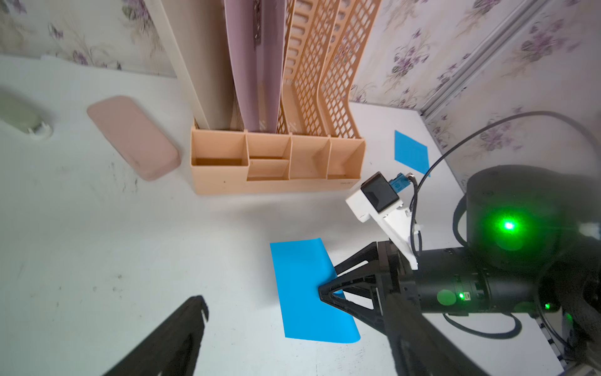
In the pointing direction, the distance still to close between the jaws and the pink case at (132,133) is 29.5 cm.
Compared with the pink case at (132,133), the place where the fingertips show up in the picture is lower.
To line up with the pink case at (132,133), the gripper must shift left.
